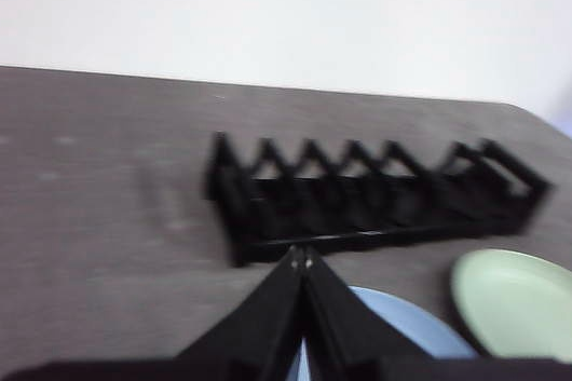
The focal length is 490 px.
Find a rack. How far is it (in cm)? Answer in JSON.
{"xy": [375, 195], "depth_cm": 54.4}
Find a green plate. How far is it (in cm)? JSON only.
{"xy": [536, 316], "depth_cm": 49.5}
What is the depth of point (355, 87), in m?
0.923
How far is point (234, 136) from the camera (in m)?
0.655
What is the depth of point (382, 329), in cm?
8.8
